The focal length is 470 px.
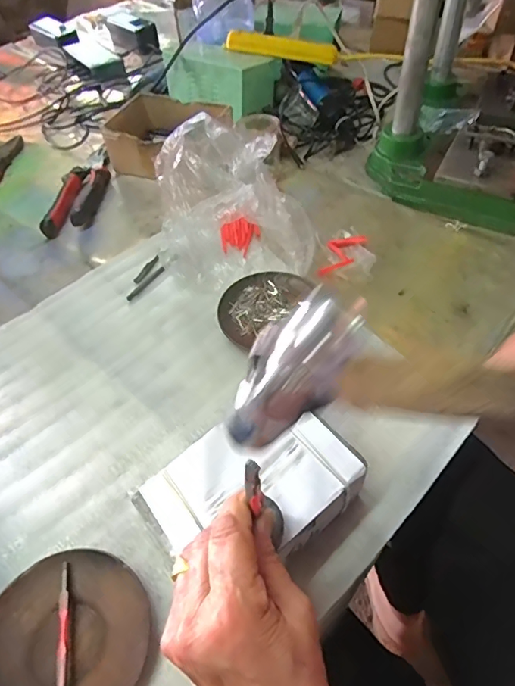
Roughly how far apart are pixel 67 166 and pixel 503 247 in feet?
2.117

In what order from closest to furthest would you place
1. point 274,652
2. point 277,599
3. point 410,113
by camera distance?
point 274,652, point 277,599, point 410,113

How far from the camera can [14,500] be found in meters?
0.396

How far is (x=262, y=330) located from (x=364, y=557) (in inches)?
9.26

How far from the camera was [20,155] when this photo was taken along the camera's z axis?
770mm

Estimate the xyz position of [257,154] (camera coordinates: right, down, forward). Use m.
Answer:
(0.000, -0.225, 0.565)

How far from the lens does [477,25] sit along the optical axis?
874 millimetres

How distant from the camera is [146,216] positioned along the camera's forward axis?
0.644m

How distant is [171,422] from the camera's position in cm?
43.8

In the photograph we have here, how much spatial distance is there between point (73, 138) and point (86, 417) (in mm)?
553

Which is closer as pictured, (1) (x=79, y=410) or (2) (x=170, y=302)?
(1) (x=79, y=410)

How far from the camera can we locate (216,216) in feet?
1.688

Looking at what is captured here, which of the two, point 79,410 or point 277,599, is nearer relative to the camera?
point 277,599

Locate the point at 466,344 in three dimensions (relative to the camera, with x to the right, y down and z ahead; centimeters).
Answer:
(21.2, 0.1, 48.3)

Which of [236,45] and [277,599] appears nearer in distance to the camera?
[277,599]

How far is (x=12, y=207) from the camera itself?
0.678 m

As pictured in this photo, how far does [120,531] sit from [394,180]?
55.5 centimetres

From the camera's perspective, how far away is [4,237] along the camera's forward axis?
62.8 cm

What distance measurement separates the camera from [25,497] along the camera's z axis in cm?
39.8

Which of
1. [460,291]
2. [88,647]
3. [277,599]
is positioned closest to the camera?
[277,599]

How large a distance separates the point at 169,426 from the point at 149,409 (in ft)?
0.095

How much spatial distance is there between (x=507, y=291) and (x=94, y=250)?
0.494 meters

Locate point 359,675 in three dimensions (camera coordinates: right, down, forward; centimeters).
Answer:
(8.3, 27.1, 38.6)
